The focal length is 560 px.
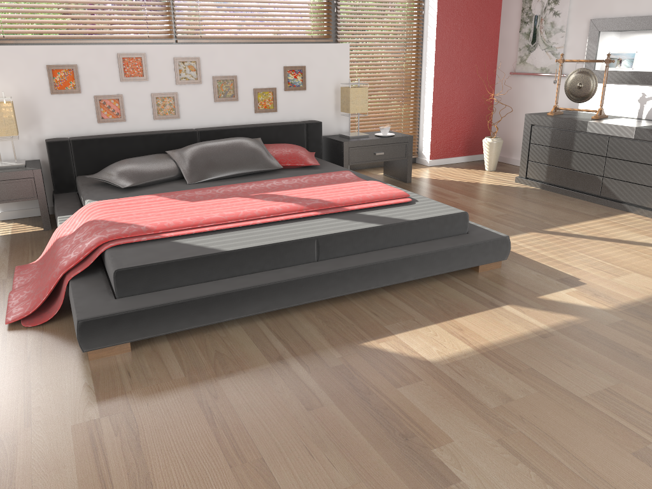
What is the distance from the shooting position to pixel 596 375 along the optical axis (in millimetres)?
2088

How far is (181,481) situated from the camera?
1.60m

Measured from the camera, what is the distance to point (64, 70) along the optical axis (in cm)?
402

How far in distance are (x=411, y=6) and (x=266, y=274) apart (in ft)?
12.8

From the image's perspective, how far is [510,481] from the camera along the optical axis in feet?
5.21

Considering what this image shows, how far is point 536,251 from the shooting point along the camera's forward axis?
3.36 m

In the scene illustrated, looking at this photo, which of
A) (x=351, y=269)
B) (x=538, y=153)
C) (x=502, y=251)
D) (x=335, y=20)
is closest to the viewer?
(x=351, y=269)

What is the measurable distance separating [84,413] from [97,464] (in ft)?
0.94

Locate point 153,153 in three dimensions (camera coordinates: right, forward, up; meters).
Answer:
(-1.31, 4.29, 0.69)

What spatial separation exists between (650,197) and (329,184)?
90.6 inches

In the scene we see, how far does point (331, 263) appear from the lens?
268cm

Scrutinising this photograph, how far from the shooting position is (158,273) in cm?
238

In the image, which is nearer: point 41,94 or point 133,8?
point 41,94

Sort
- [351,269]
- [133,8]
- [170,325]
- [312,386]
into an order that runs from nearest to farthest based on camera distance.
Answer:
[312,386] → [170,325] → [351,269] → [133,8]

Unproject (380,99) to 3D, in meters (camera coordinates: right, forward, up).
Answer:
(0.54, 5.58, 1.43)

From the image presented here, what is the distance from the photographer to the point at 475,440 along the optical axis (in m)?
1.75

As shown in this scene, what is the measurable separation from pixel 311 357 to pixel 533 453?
89 centimetres

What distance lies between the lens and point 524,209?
423cm

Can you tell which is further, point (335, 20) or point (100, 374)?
point (335, 20)

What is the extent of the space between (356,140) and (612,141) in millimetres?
1959

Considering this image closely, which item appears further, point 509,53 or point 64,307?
point 509,53

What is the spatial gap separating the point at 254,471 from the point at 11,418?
88cm

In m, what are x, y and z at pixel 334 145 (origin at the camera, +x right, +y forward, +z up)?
(0.07, 4.86, 0.85)
